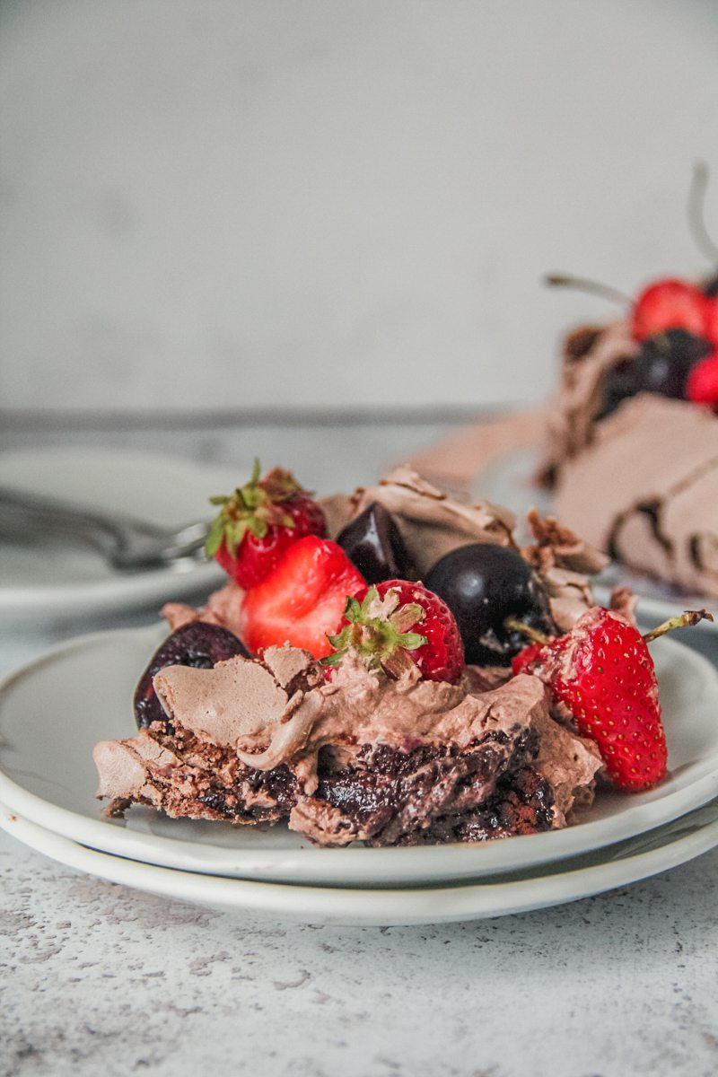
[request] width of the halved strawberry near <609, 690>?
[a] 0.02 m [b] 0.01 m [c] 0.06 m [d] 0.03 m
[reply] [d]
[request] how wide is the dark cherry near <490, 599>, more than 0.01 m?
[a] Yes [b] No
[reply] [a]
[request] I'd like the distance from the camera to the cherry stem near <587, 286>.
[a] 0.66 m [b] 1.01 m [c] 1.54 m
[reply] [a]
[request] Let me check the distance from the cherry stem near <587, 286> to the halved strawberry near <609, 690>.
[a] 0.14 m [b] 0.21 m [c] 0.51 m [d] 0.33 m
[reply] [d]
